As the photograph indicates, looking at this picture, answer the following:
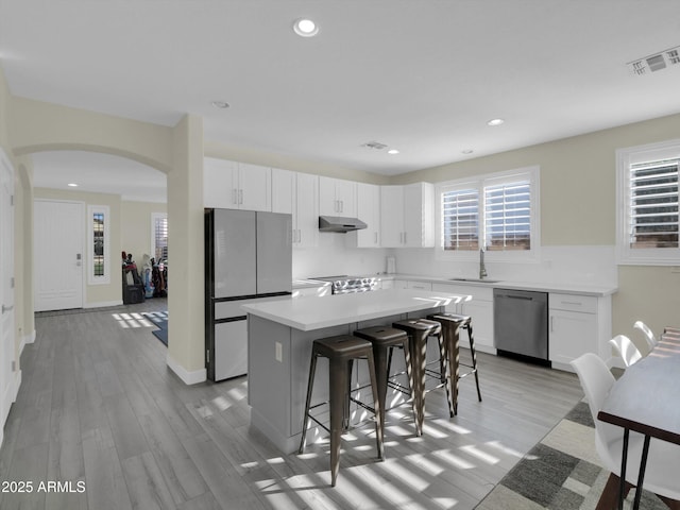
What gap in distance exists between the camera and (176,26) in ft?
6.98

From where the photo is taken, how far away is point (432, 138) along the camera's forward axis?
4.27 m

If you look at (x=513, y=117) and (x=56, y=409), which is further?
(x=513, y=117)

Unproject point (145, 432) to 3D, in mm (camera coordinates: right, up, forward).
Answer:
(-1439, -1314, 2613)

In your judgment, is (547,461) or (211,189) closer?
(547,461)

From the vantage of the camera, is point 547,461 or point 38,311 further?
point 38,311

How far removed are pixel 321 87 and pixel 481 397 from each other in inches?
120

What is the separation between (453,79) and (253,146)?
2699 millimetres

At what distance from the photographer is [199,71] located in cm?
269

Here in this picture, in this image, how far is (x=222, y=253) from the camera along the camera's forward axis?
3604mm

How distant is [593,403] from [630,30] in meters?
2.22

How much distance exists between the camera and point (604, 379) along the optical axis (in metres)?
1.76

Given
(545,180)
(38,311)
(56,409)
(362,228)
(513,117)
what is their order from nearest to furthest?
(56,409), (513,117), (545,180), (362,228), (38,311)

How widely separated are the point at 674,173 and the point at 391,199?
11.2 feet

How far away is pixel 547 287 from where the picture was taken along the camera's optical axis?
13.3 feet

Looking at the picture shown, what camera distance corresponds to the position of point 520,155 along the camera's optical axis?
4.66 metres

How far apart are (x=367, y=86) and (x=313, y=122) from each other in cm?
96

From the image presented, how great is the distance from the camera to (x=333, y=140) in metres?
4.36

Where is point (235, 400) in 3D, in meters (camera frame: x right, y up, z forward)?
(-0.95, -1.31, 3.20)

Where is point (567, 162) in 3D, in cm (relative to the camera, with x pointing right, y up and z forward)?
(273, 111, 424)

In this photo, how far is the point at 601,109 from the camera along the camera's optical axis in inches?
134

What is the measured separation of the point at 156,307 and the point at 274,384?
667 centimetres

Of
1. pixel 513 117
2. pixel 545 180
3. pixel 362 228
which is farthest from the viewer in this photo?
pixel 362 228
